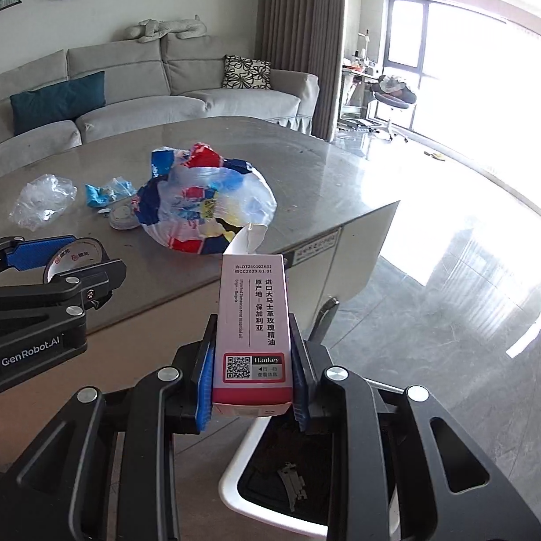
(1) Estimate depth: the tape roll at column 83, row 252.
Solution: It's roughly 147 mm from the lens.
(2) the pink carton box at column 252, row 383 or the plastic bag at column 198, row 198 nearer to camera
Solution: The pink carton box, by the look of it.
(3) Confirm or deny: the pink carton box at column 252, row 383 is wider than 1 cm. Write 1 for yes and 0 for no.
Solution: 1
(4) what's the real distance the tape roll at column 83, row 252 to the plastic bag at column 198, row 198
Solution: It comes to 103 mm.
